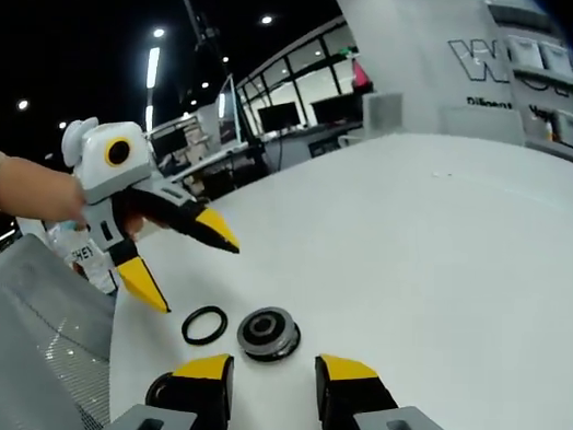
Compute the depth of the spot at (401,166) in camera coordinates. 0.483m
Which one is more distant from the lens: the spot at (285,275) or the spot at (163,286)? The spot at (163,286)
Along the viewing direction, how far away is the spot at (167,274)? 0.297m
i need the depth for the spot at (387,308) 0.156m
The spot at (100,154) is how far from the camera? 0.143m
What depth would a depth sensor at the camera report for the spot at (432,301)? 0.145m
